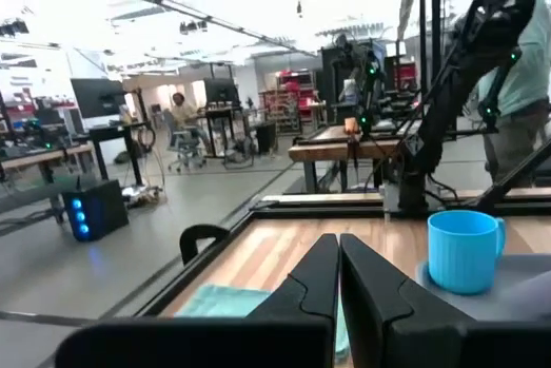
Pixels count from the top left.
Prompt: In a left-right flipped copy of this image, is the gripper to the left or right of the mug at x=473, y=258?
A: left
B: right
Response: B

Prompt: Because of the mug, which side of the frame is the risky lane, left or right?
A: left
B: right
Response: B

